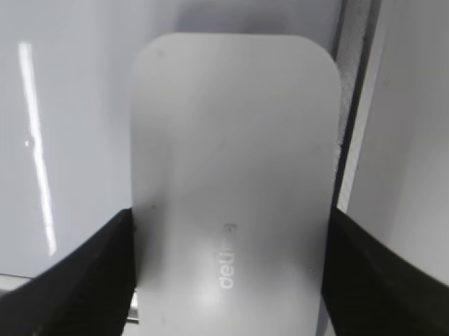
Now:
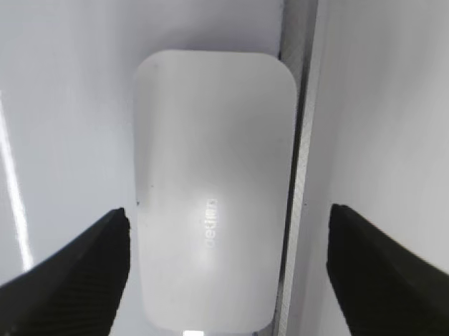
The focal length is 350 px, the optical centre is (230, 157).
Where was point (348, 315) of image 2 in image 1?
on the gripper
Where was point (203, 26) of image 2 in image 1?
out of view
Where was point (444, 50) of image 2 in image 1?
out of view
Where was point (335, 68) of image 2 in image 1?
out of view
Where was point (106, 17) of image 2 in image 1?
out of view
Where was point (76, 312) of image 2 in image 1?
on the gripper
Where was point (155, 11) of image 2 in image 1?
out of view
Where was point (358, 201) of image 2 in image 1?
out of view
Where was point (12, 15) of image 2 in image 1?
out of view
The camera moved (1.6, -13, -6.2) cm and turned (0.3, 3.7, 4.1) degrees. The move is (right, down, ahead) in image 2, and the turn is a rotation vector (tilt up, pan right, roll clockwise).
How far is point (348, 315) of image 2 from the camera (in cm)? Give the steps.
Same point in image 1: it moves with the camera, so can't triangulate
Depth by eye ≈ 10.6 cm
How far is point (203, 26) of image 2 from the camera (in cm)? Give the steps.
Same point in image 1: out of view, so can't triangulate
Depth by eye ≈ 15.8 cm
